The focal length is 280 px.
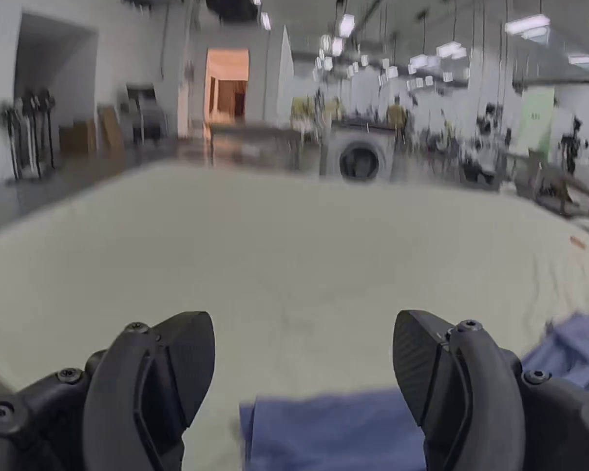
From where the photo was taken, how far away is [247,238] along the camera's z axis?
62.7cm

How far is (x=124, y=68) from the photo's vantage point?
14.515 ft

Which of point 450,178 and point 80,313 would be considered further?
point 450,178

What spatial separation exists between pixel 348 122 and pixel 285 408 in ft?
7.28

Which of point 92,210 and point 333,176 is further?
point 333,176

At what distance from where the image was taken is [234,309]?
411 mm

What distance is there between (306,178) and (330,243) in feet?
2.05

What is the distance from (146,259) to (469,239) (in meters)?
0.82

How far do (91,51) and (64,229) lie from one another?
218.46 inches

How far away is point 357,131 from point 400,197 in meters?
1.32

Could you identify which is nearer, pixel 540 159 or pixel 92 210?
pixel 92 210

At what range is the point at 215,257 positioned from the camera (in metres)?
0.54

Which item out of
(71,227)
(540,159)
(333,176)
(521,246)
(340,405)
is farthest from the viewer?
(540,159)

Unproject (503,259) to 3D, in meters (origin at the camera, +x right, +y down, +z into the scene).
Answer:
(0.544, 0.086, 0.590)

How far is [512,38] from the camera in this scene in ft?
14.98

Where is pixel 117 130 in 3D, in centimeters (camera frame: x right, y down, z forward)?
(-364.3, -197.6, 458.1)

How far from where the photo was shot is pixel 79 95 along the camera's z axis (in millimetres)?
3805

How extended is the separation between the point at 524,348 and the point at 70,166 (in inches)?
192.35

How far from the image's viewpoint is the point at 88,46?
3401mm

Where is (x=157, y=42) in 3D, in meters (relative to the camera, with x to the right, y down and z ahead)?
(-3.438, -4.541, 5.028)

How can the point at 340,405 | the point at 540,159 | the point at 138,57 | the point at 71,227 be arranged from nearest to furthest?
1. the point at 340,405
2. the point at 71,227
3. the point at 540,159
4. the point at 138,57

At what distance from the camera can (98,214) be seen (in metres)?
0.62

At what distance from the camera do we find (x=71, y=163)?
11.028 ft
